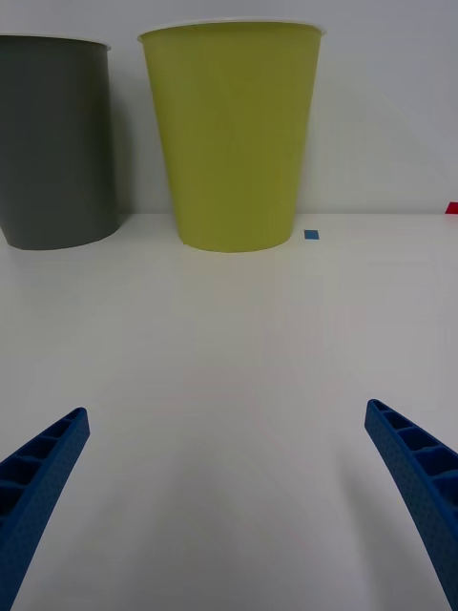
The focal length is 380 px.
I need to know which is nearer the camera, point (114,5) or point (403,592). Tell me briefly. Point (403,592), it seems.
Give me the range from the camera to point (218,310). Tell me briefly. I'd estimate 34.0 cm.
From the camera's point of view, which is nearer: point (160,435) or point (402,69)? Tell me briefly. The nearer one is point (160,435).
